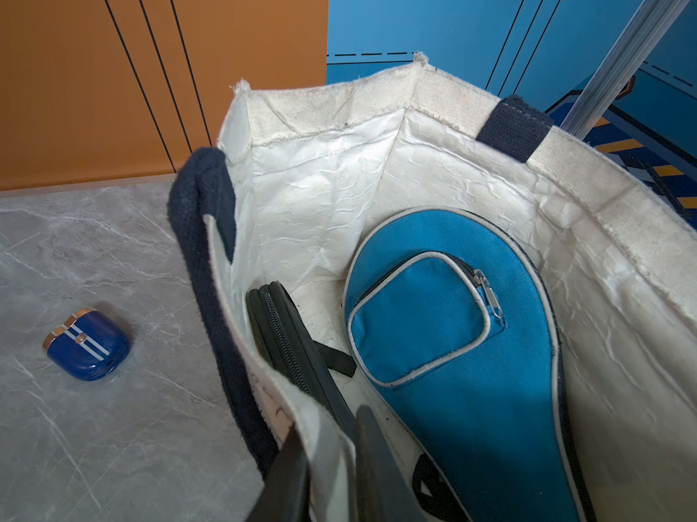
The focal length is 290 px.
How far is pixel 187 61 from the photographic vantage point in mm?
400

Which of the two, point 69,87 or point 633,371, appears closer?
point 633,371

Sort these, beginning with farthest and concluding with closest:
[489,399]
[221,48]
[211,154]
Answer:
[221,48] > [489,399] > [211,154]

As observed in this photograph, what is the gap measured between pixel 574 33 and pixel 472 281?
617 mm

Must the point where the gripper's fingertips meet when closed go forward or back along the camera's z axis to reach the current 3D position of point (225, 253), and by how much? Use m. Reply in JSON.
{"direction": "forward", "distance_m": 0.017}

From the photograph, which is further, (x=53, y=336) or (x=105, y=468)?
(x=53, y=336)

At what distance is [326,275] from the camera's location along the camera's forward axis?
344mm

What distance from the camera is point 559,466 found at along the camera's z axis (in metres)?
0.201

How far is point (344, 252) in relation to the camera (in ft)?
1.038

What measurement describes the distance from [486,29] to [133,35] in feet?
1.749

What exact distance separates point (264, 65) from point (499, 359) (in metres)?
0.470

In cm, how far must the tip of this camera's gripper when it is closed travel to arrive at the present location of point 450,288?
16.1

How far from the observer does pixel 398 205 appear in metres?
0.281

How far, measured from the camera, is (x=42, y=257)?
36.8 cm

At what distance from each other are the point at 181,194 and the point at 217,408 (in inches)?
10.14

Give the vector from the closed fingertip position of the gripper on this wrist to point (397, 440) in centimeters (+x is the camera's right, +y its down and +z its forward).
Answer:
(5.1, 11.6, 19.6)

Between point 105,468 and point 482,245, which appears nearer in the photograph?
point 482,245

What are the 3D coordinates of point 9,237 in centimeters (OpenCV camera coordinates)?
(-46.6, -3.1, 38.0)

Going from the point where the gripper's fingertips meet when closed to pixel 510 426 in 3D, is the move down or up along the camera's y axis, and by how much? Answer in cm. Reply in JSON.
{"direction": "down", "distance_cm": 6.2}

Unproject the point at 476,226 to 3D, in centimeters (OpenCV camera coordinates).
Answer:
(9.9, -2.5, 23.2)

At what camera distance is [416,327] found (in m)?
0.253

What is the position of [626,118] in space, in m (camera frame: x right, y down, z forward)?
(0.573, -0.278, 0.627)

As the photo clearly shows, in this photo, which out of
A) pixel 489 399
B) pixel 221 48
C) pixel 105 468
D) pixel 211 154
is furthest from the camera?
pixel 221 48

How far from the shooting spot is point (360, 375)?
31.5cm

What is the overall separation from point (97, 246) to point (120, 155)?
0.168 metres

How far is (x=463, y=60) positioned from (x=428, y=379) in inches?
20.80

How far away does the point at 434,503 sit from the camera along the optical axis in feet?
0.864
